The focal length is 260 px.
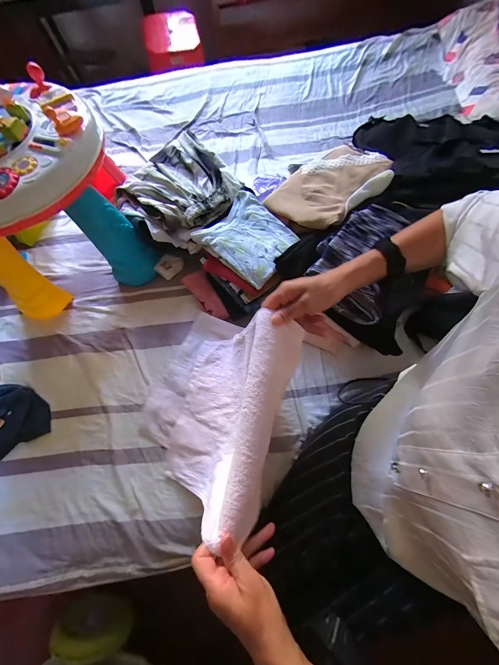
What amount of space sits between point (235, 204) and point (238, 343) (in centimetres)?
36.0

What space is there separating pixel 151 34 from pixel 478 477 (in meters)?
2.073

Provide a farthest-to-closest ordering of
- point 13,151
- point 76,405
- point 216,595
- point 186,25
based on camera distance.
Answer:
point 186,25 → point 76,405 → point 13,151 → point 216,595

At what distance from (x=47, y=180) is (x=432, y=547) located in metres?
0.766

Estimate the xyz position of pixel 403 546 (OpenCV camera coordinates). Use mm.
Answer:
(200, 278, 338)

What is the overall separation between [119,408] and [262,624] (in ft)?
1.525

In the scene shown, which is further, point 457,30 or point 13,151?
point 457,30

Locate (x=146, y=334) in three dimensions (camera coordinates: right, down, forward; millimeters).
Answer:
(-257, 4, 651)

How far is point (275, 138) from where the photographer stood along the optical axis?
3.067ft

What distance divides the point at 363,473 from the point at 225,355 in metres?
0.347

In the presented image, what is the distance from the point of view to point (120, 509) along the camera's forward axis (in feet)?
1.725

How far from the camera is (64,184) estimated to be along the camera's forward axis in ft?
1.588

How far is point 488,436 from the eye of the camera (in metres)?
0.201

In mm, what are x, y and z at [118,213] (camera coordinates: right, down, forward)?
(-306, -278, 605)

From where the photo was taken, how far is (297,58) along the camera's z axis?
3.603 ft

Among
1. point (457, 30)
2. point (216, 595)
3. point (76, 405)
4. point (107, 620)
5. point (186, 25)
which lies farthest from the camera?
point (186, 25)

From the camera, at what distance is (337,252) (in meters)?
0.561

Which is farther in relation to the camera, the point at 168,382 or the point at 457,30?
the point at 457,30

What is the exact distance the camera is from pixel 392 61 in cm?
106.9

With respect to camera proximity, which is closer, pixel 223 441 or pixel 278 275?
pixel 223 441

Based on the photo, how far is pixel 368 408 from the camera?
0.450 m

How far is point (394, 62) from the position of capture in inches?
41.98

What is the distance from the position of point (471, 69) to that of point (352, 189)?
2.780ft
